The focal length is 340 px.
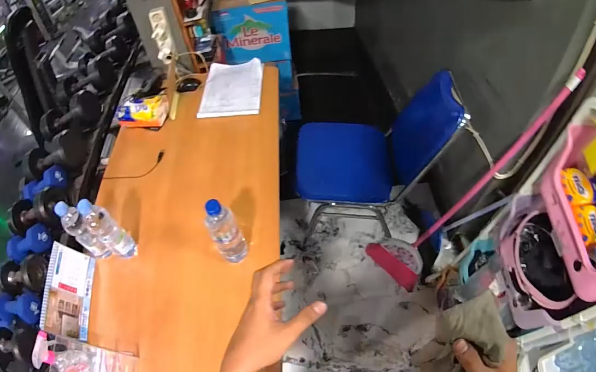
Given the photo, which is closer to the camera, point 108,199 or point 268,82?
point 108,199

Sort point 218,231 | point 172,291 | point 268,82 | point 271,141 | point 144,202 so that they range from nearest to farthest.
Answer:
point 218,231
point 172,291
point 144,202
point 271,141
point 268,82

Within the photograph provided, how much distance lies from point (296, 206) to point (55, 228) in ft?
4.82

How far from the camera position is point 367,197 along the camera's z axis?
130.7 cm

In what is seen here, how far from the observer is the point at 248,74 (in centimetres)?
130.3

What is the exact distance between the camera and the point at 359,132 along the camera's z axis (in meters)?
1.46

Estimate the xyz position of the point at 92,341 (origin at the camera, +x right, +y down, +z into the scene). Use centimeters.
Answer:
(-56.1, 41.0, 72.0)

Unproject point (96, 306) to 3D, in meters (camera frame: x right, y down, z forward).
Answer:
(-0.571, 0.327, 0.783)

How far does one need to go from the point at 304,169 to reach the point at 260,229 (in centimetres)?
59.2

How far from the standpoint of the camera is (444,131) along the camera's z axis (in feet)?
3.58

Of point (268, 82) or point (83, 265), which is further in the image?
point (268, 82)

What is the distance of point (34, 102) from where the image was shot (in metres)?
1.39

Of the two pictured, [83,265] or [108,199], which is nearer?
[83,265]

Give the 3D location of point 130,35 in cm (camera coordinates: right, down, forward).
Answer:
(-90.7, -85.1, 155.9)

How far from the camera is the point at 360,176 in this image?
1369 mm

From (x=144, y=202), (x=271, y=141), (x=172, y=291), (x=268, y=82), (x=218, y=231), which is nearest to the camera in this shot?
(x=218, y=231)

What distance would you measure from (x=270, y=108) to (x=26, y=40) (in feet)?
4.99

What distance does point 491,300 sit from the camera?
1.011 feet

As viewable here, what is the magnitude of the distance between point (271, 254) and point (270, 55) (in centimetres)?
128.2

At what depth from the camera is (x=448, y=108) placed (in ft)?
3.65

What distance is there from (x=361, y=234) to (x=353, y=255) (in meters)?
0.15

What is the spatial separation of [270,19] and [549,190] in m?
1.48

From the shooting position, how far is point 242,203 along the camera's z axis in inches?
37.00
